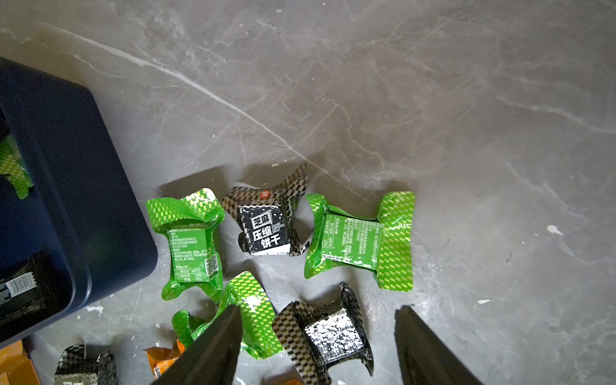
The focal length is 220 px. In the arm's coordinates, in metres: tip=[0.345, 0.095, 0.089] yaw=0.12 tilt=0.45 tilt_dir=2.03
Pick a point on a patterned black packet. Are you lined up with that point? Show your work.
Patterned black packet: pixel (321, 336)
Where the gripper would land: (328, 261)
Offset right in the image: about -0.005 m
Offset up in the image: about -0.053 m
Image right, in the arm's axes = (cos(yaw), sin(yaw)) = (cos(0.12), sin(0.12)) = (0.993, 0.120)
Image up, in the arm's axes = (-sin(yaw), cos(yaw)) = (-0.120, 0.993)
Move = offset right * image right + offset up * image up = -0.005 * (0.993, 0.120) + (-0.053) * (-0.120, 0.993) = (0.001, -0.053) m
New position = tip + move = (0.345, 0.095) + (0.001, -0.053) = (0.346, 0.042) m
Length of the move = sqrt(0.001^2 + (-0.053)^2) = 0.053 m
Lined up (within 0.02 m)? 0.053 >= 0.02, so no
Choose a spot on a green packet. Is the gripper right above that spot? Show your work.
Green packet: pixel (364, 242)
Where the gripper would land: (328, 261)
Offset right in the image: about 0.026 m
Offset up in the image: about 0.016 m
Image right, in the arm's axes = (cos(yaw), sin(yaw)) = (cos(0.12), sin(0.12)) = (0.993, 0.120)
Image up, in the arm's axes = (-sin(yaw), cos(yaw)) = (-0.120, 0.993)
Move = offset right * image right + offset up * image up = 0.026 * (0.993, 0.120) + 0.016 * (-0.120, 0.993) = (0.024, 0.019) m
New position = tip + move = (0.345, 0.095) + (0.024, 0.019) = (0.369, 0.114) m
Length of the move = sqrt(0.024^2 + 0.019^2) = 0.031 m
Lined up (within 0.02 m)? 0.031 >= 0.02, so no
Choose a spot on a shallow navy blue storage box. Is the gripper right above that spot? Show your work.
Shallow navy blue storage box: pixel (78, 219)
Where the gripper would land: (328, 261)
Offset right in the image: about -0.173 m
Offset up in the image: about 0.031 m
Image right, in the arm's axes = (cos(yaw), sin(yaw)) = (cos(0.12), sin(0.12)) = (0.993, 0.120)
Image up, in the arm's axes = (-sin(yaw), cos(yaw)) = (-0.120, 0.993)
Move = offset right * image right + offset up * image up = -0.173 * (0.993, 0.120) + 0.031 * (-0.120, 0.993) = (-0.176, 0.010) m
New position = tip + move = (0.345, 0.095) + (-0.176, 0.010) = (0.169, 0.105) m
Length of the move = sqrt((-0.176)^2 + 0.010^2) = 0.176 m
Lined up (within 0.02 m)? 0.176 >= 0.02, so no
